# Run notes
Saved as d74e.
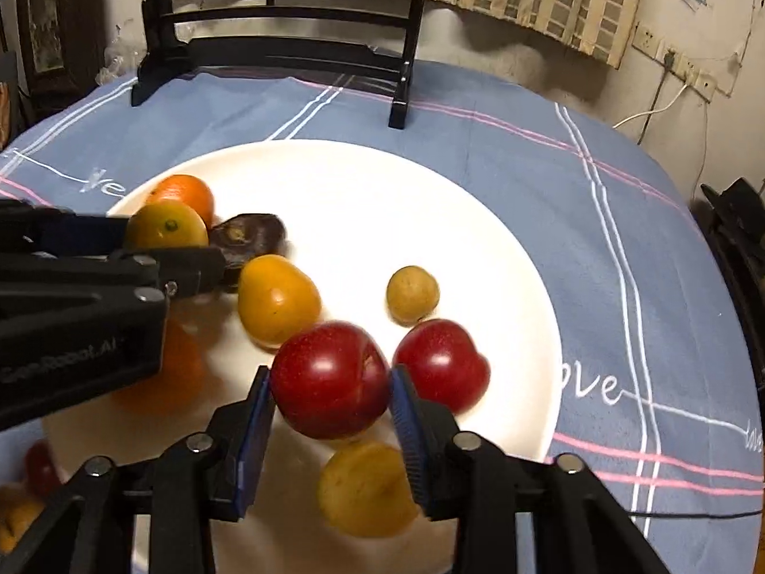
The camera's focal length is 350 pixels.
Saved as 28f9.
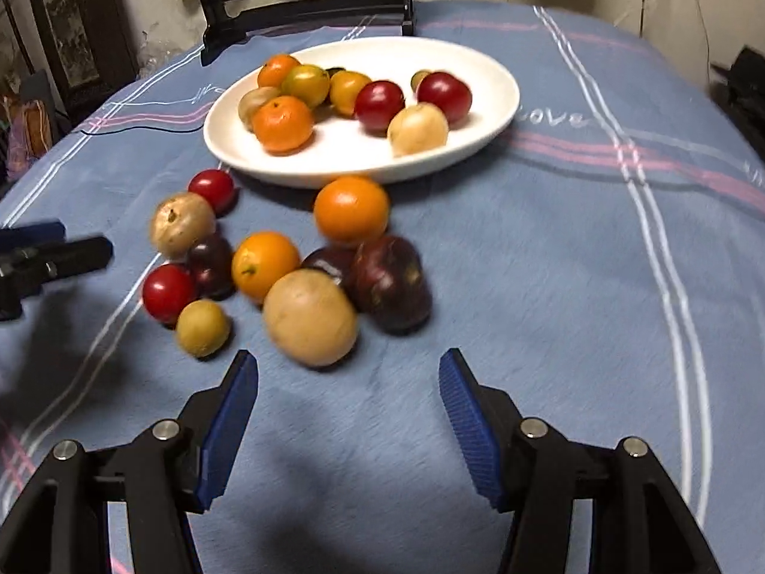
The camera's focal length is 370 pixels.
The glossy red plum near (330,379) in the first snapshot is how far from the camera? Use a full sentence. The depth of the glossy red plum near (330,379) in the first snapshot is 9.7 centimetres.
